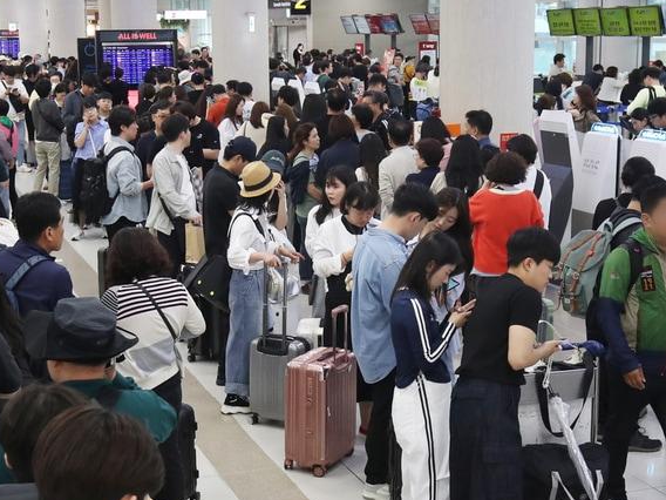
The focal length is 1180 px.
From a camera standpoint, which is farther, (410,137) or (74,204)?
(74,204)

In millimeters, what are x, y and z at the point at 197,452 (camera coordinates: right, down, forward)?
(-836, 1247, 7168)

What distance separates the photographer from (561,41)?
110ft

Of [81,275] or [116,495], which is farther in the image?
[81,275]

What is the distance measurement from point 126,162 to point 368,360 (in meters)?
4.98

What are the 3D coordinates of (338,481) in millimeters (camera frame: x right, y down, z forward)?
(29, 1334, 6731)

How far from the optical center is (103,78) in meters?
19.2

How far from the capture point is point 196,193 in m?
10.7

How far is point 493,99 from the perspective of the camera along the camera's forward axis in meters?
12.0

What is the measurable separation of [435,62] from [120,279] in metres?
20.9

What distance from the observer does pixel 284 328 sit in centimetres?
774

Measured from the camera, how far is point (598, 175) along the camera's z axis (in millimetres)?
11319

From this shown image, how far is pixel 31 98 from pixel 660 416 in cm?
1479

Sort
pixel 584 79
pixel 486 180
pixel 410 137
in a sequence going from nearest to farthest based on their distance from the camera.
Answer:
pixel 486 180 < pixel 410 137 < pixel 584 79

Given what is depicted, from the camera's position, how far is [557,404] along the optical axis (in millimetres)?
5182

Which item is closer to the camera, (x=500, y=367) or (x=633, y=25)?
(x=500, y=367)

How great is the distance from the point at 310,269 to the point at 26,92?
37.5 ft

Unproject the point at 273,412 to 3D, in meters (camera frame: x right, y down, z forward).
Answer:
(-0.39, 1.06, 7.66)

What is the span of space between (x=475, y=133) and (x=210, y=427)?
142 inches

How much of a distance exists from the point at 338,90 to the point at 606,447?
700 centimetres

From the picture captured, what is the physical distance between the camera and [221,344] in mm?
8764

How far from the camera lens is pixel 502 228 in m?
7.22

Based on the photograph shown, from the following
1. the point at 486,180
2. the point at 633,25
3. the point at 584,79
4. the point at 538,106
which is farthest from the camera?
the point at 633,25
